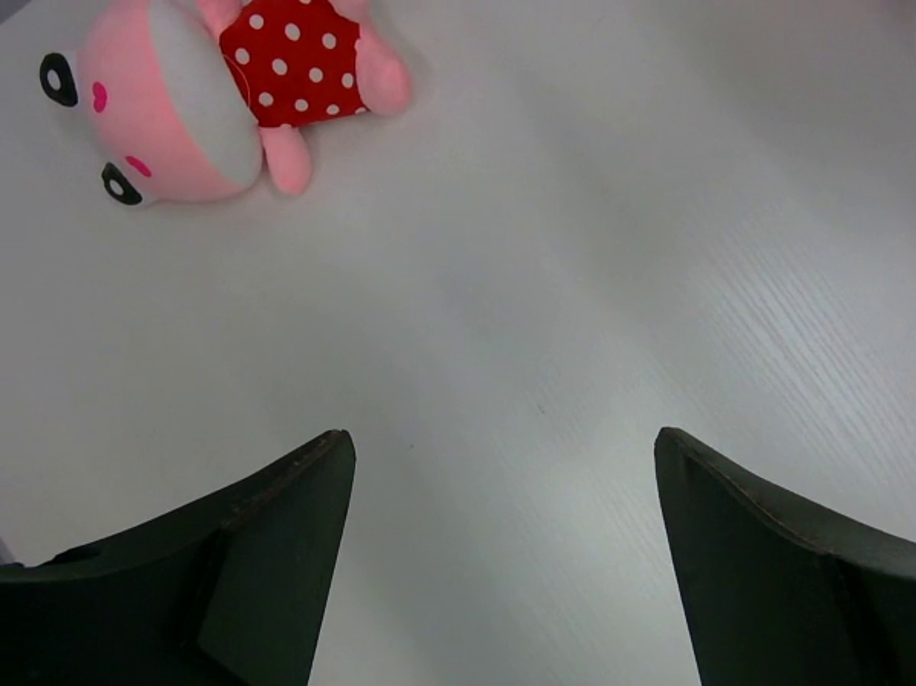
1. To tow the pink doll further from the centre of the photo, which side of it should the rope be tied to, right or left?
left
2. If the pink doll gets towed away from the middle of the image, which side goes last, left or right?
right
